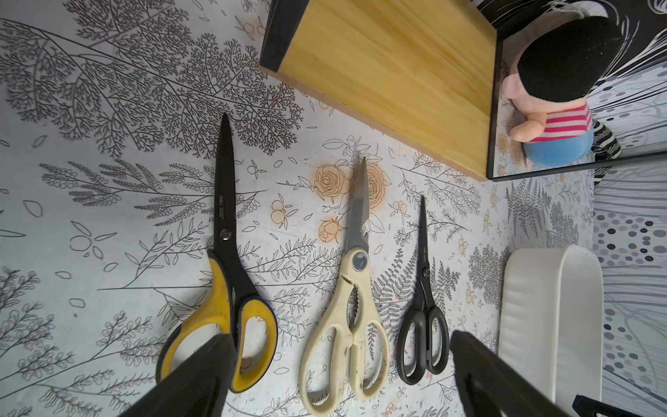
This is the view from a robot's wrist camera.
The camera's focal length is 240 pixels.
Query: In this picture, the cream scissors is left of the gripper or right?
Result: With the gripper as reference, the cream scissors sits to the right.
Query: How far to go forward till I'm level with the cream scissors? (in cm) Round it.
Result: The approach-axis offset between the TCP and the cream scissors is 9 centimetres.
